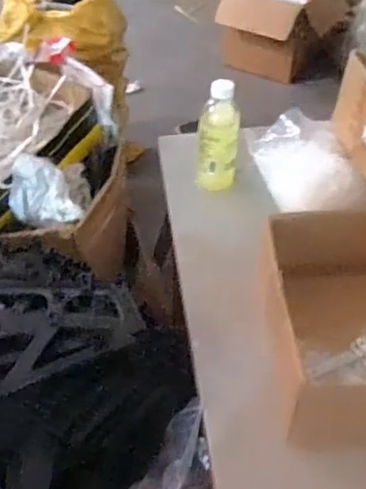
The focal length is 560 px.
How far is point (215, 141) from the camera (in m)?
0.806
